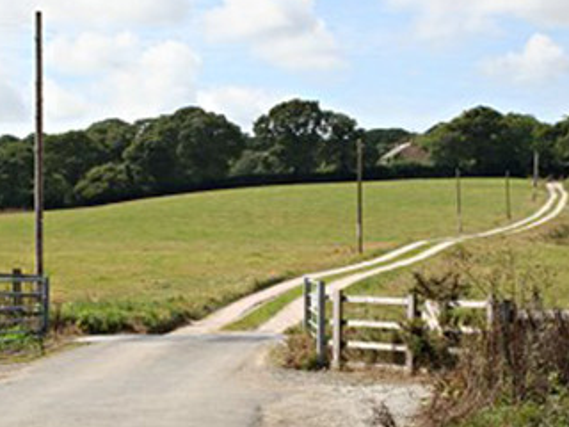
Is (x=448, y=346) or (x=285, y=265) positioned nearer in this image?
(x=448, y=346)

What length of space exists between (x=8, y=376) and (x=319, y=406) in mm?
6761

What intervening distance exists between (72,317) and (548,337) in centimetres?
1807

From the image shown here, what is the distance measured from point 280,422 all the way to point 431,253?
46763 millimetres

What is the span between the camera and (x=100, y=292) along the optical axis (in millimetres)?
42907

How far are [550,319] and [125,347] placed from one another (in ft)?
42.7

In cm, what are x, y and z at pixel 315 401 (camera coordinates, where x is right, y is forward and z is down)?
(43, 1530, 260)

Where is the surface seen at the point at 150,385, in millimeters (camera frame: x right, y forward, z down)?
(-2118, 17532, 2713)

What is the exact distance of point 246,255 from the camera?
66456 millimetres

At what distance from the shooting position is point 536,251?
197 feet

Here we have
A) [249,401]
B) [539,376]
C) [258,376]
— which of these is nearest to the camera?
[539,376]

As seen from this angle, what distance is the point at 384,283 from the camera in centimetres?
4327

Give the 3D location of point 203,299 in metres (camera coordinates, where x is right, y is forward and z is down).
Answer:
(-2.68, 36.64, 2.86)

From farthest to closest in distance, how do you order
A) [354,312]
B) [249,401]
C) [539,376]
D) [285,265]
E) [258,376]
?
[285,265] > [354,312] > [258,376] > [249,401] > [539,376]

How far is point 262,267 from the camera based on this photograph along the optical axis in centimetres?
5563

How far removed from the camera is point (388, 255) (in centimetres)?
6011

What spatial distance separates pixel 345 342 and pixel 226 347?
17.8ft

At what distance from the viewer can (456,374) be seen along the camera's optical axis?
501 inches

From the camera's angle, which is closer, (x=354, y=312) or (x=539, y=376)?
(x=539, y=376)

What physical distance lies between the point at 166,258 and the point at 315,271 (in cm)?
1575

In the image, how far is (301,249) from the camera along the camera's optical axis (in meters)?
70.2

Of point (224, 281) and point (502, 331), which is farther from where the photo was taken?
point (224, 281)

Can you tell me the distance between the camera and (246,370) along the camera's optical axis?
19.2 m
